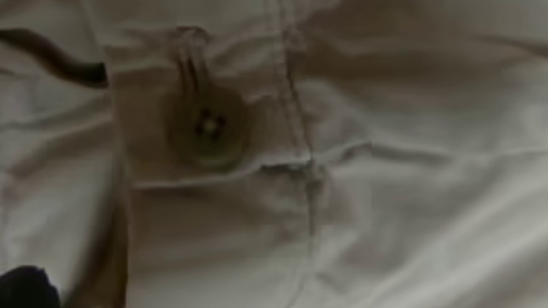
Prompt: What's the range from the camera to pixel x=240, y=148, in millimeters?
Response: I'd say 176 mm.

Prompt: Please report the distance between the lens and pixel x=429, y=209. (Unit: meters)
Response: Close to 0.191 m.

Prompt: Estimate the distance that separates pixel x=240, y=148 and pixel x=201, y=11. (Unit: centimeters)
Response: I get 3.9 cm.

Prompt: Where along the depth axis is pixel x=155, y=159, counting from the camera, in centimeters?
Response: Maybe 17.9 cm.

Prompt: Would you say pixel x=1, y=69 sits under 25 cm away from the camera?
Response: Yes

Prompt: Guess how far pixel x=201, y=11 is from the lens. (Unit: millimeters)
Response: Looks like 155 mm.

